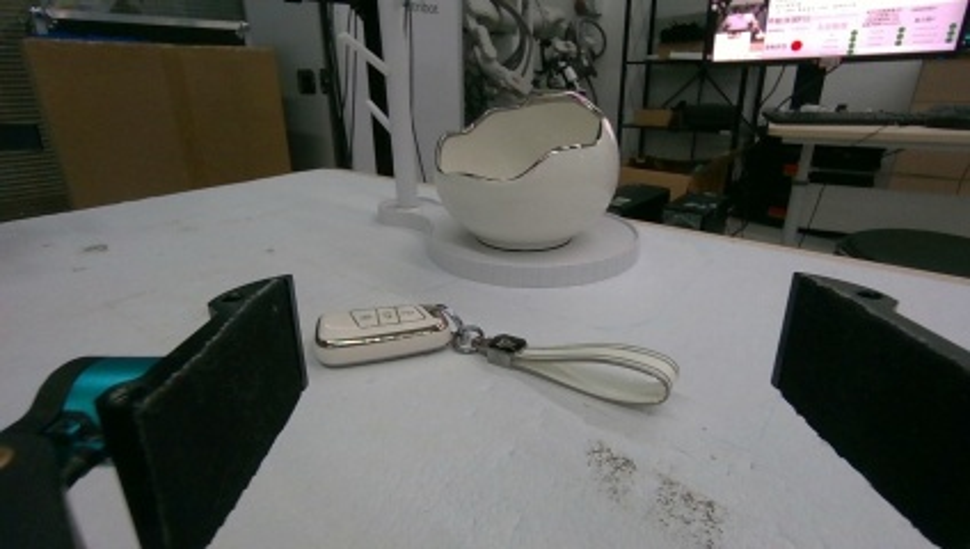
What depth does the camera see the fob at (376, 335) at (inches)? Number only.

9.6

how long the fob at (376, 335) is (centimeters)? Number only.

6.4

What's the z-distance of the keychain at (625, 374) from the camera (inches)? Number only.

9.2

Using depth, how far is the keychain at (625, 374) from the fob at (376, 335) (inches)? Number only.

4.8

